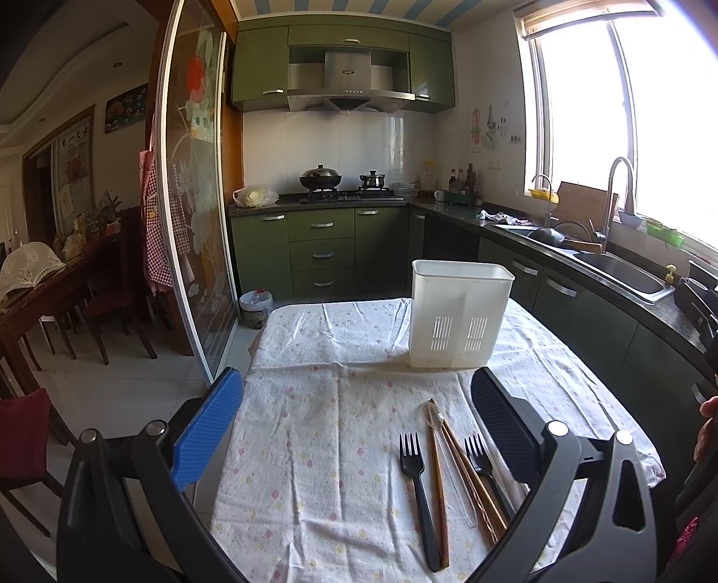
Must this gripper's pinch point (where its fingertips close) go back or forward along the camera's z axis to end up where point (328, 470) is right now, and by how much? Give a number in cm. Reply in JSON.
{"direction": "forward", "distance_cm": 12.8}

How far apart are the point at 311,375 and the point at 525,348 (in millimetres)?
391

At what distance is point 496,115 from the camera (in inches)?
57.52

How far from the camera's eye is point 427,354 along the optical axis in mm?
407

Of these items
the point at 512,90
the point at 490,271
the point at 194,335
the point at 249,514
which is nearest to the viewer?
the point at 249,514

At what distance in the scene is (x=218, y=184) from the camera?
153.1 centimetres

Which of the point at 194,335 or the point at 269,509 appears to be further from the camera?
the point at 194,335

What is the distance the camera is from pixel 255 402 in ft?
1.143

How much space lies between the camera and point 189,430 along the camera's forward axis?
0.219 feet

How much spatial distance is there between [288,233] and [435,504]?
72.95 inches

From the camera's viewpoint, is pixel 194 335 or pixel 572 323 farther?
pixel 194 335

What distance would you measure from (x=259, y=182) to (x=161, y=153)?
4.858ft

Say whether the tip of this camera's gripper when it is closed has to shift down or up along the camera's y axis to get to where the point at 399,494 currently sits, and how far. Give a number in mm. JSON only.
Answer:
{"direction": "down", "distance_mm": 173}

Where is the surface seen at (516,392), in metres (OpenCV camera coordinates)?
(0.241, 0.149, 0.349)

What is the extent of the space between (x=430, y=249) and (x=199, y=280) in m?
1.345

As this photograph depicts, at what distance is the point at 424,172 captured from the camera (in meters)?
2.335

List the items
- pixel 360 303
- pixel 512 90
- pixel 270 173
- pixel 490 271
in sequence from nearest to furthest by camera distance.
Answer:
1. pixel 490 271
2. pixel 360 303
3. pixel 512 90
4. pixel 270 173

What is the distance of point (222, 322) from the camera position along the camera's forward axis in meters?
1.550

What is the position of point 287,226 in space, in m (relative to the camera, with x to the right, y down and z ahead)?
(-0.478, -0.470, 1.840)

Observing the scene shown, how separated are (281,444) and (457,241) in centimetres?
129.6

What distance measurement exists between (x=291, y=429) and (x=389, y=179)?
241.5 cm

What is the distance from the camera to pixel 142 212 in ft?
3.418

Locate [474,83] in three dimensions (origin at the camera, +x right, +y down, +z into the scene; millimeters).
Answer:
(922, -1647, 1548)

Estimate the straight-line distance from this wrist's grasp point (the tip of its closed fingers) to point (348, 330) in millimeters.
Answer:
397

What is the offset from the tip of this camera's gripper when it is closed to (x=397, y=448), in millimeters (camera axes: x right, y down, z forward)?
(48, 147, 156)

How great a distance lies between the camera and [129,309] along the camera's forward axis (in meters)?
1.317

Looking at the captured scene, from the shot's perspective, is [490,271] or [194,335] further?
[194,335]
